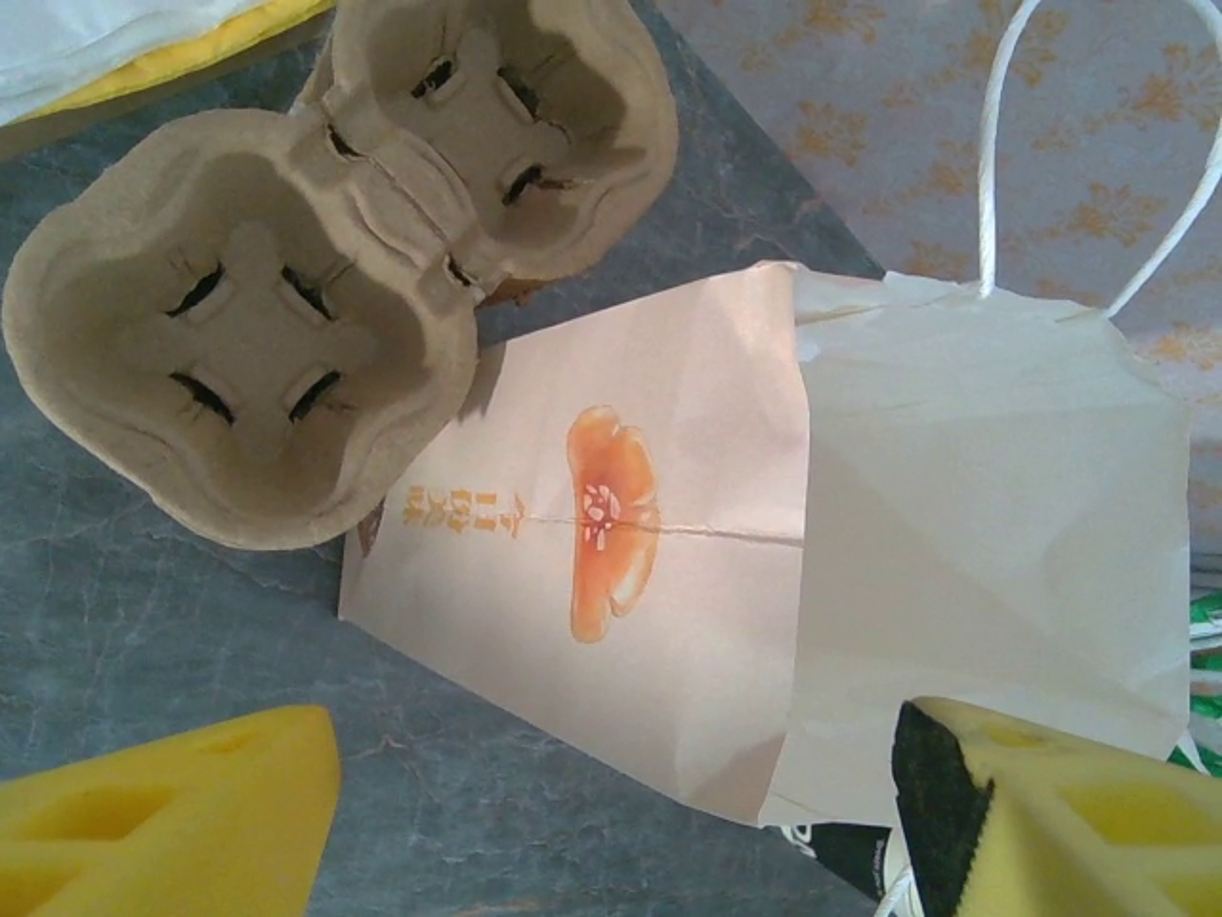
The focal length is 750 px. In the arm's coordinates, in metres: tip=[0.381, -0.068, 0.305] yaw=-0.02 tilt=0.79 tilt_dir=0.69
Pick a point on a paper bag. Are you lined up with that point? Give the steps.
Paper bag: at (722, 516)
Where the gripper would land if lowered straight down: (219, 562)
Gap right in the image: about 0.054 m
Gap up in the image: about 0.024 m
Image right, in the arm's axes = (cos(yaw), sin(yaw)) = (cos(-0.02), sin(-0.02)) = (1.000, -0.020)
Image up, in the arm's axes = (-sin(yaw), cos(yaw)) = (0.020, 1.000)
Move = gap right * image right + gap up * image up = 0.054 * (1.000, -0.020) + 0.024 * (0.020, 1.000) = (0.054, 0.023) m
Target = tip + move = (0.381, -0.068) + (0.054, 0.023) = (0.435, -0.045) m
Distance to move = sqrt(0.054^2 + 0.023^2) = 0.059 m
Lined up (within 0.02 m)? 0.059 >= 0.02, so no
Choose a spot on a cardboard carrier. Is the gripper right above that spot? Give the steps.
Cardboard carrier: at (239, 319)
Where the gripper would land if lowered straight down: (219, 562)
Gap right in the image: about -0.012 m, ignoring height (the point only appears right of the landing spot because of the viewpoint)
Gap up in the image: about 0.085 m
Image right, in the arm's axes = (cos(yaw), sin(yaw)) = (cos(-0.02), sin(-0.02)) = (1.000, -0.020)
Image up, in the arm's axes = (-sin(yaw), cos(yaw)) = (0.020, 1.000)
Move = gap right * image right + gap up * image up = -0.012 * (1.000, -0.020) + 0.085 * (0.020, 1.000) = (-0.010, 0.085) m
Target = tip + move = (0.381, -0.068) + (-0.010, 0.085) = (0.371, 0.017) m
Distance to move = sqrt((-0.010)^2 + 0.085^2) = 0.086 m
Lined up (within 0.02 m)? 0.086 >= 0.02, so no
